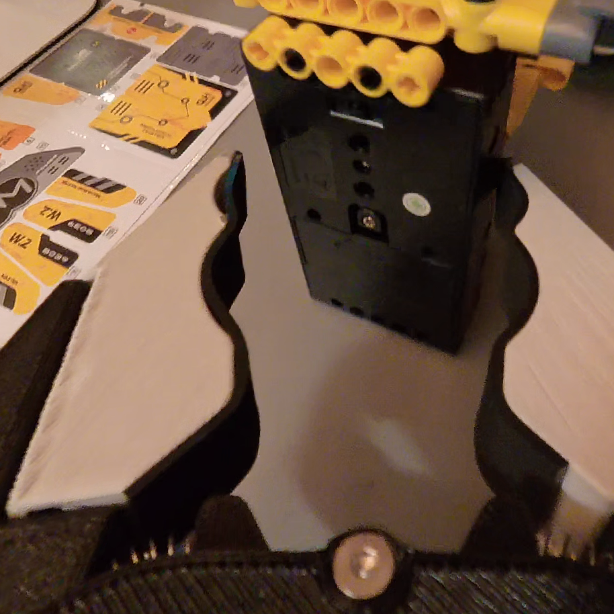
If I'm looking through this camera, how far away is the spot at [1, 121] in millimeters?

275 mm

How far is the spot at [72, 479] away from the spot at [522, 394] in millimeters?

57 mm

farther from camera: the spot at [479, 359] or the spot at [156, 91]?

The spot at [156, 91]

